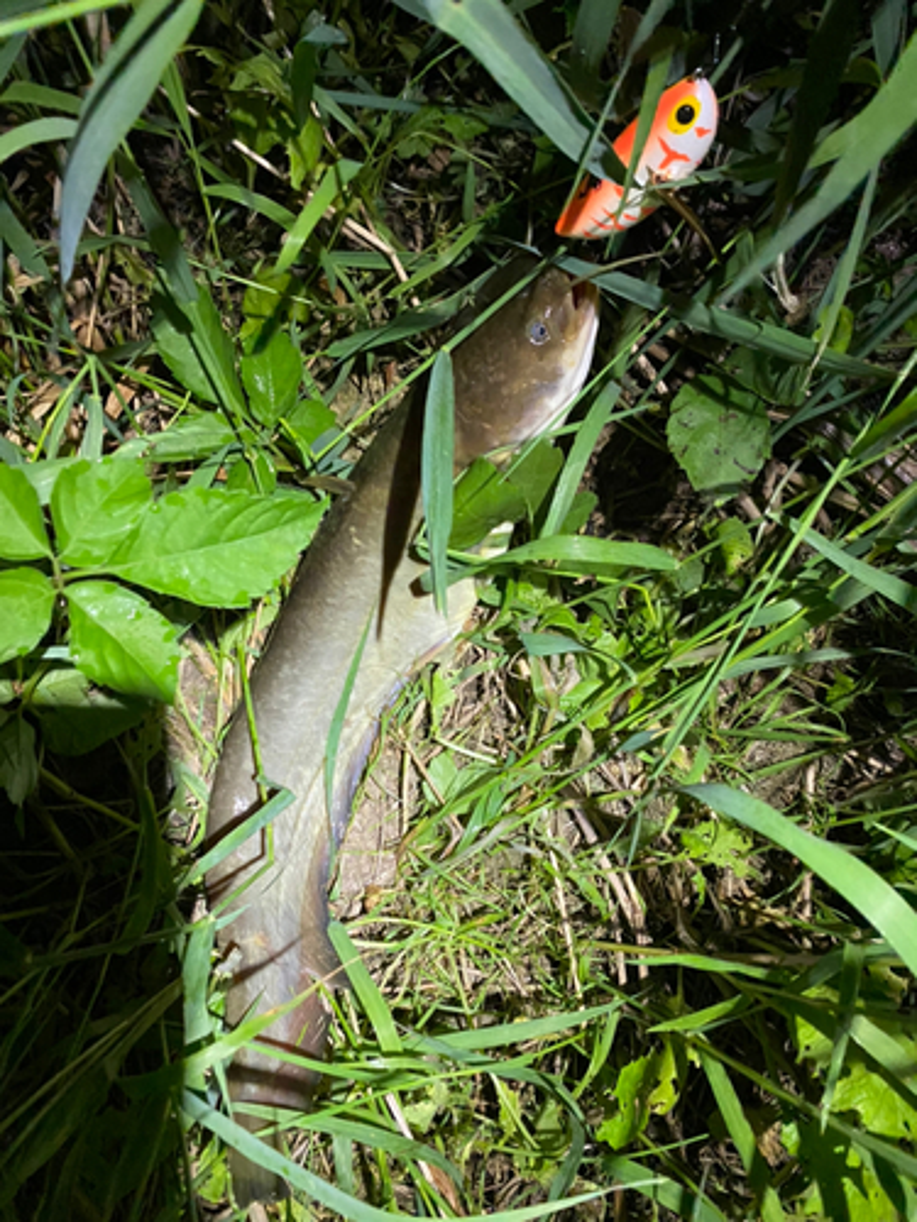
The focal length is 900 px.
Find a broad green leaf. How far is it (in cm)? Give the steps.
Location: (438, 470)
Edge pixels: (438, 609), (443, 350)
Span in the image = √((443 - 438)² + (609 - 350)²) = 259 px
Physical span ≈ 9.0 cm
Distance from the camera = focal length · physical span / span in the image = 900 · 9.0 / 259 = 31.3 cm
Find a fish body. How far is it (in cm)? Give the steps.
Location: (319, 668)
Edge pixels: (238, 1196), (509, 272)
Span in the image = √((509 - 238)² + (1196 - 272)²) = 963 px
Physical span ≈ 38.0 cm
Distance from the camera = focal length · physical span / span in the image = 900 · 38.0 / 963 = 35.5 cm
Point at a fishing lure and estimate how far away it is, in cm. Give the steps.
Location: (654, 167)
Edge pixels: (575, 235), (715, 94)
Span in the image = √((715 - 575)² + (235 - 94)²) = 199 px
Physical span ≈ 6.3 cm
Distance from the camera = focal length · physical span / span in the image = 900 · 6.3 / 199 = 28.5 cm
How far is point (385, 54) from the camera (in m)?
0.346
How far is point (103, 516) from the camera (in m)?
0.298
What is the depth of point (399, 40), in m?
0.340
